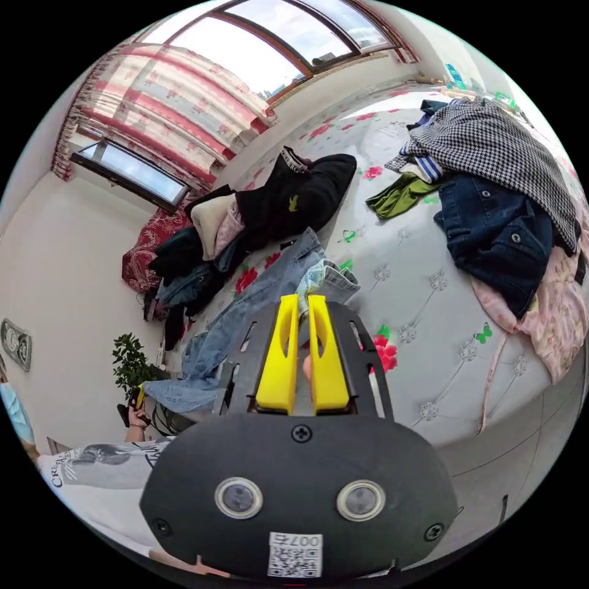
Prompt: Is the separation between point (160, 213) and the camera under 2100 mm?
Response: Yes.

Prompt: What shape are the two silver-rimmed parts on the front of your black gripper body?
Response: They are round.

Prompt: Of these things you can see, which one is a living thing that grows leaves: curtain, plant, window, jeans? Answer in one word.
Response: Plant

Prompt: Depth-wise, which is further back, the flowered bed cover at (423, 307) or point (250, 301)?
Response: Point (250, 301).

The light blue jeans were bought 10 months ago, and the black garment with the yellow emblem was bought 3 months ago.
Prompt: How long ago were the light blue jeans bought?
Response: 10 months ago

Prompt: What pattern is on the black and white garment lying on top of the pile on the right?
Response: It has a small checked pattern.

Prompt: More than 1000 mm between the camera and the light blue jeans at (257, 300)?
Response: No.

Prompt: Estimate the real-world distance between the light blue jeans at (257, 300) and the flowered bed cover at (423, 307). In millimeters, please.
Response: 500 mm.

